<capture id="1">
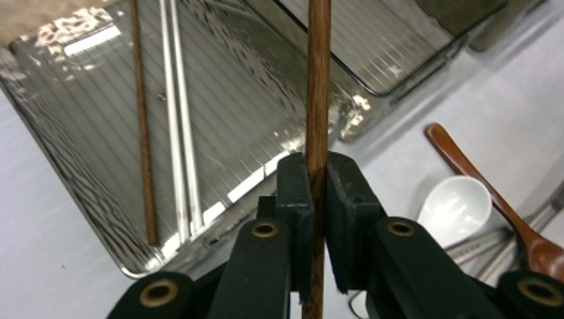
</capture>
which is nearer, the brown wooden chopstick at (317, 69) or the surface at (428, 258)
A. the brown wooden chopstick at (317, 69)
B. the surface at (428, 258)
B.
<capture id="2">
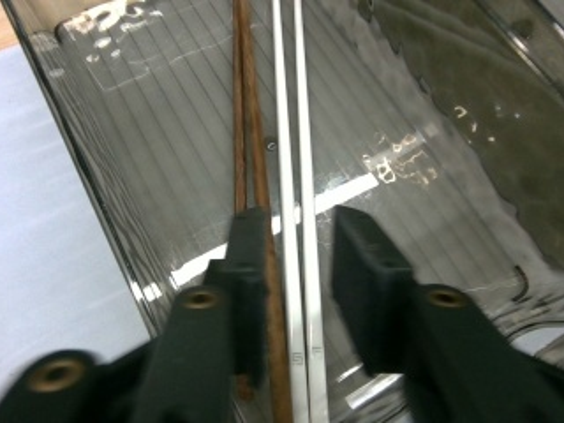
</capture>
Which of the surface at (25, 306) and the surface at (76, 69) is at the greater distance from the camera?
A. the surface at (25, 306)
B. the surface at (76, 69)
B.
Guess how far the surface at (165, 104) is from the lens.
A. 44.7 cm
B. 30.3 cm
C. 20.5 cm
C.
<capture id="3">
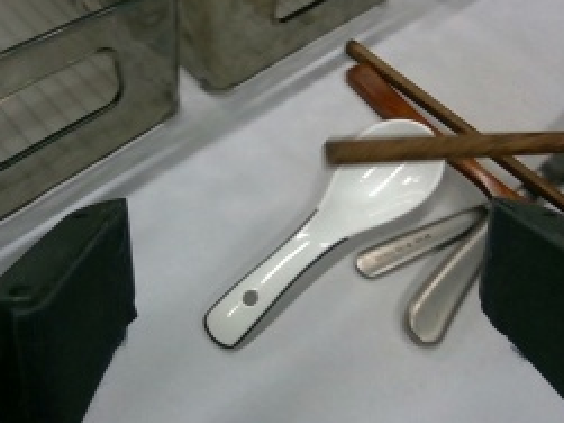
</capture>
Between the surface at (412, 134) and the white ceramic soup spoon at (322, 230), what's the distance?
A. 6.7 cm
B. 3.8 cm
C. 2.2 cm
A.
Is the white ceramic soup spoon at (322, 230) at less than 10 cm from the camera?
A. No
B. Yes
A.
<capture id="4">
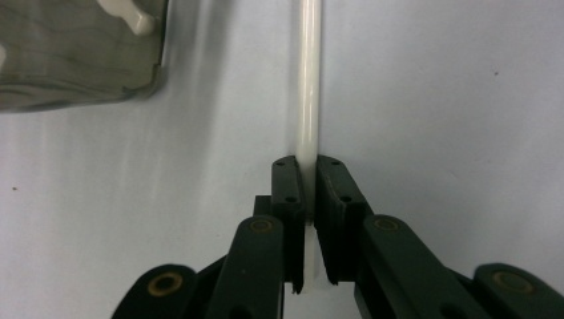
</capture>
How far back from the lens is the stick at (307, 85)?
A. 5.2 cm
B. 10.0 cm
B.
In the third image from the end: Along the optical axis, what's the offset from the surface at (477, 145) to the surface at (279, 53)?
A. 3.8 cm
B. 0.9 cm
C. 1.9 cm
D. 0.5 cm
A.
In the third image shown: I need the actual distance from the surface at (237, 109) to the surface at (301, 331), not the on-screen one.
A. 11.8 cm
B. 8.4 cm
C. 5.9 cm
A.
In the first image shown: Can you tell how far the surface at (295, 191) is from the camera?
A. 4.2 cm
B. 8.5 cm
B.
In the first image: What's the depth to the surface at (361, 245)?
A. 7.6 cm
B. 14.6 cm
A.
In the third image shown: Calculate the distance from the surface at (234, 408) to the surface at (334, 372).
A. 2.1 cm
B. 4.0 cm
B.
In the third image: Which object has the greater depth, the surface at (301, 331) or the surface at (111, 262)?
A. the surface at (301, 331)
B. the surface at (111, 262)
A.
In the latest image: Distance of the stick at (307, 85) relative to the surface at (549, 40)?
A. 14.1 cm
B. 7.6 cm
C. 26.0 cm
B.
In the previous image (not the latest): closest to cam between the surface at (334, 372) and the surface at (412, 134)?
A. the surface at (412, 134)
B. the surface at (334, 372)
B.
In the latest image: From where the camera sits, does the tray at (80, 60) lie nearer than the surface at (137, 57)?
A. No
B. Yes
B.
